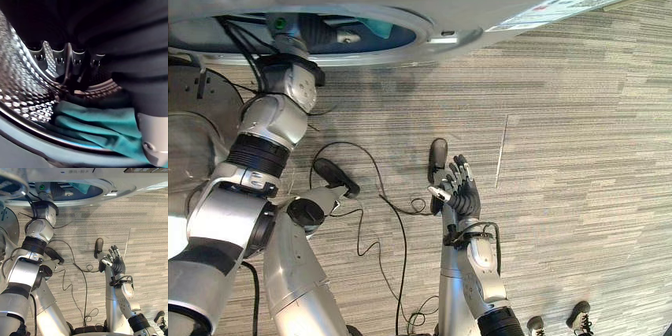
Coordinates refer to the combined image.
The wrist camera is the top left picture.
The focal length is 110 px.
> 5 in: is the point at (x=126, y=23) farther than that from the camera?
no
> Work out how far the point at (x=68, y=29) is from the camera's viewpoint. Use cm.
8.1
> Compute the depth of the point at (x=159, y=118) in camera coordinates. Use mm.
97
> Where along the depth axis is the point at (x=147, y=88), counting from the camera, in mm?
79
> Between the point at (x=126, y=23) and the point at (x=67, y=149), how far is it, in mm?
150
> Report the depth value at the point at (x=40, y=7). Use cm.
6.9
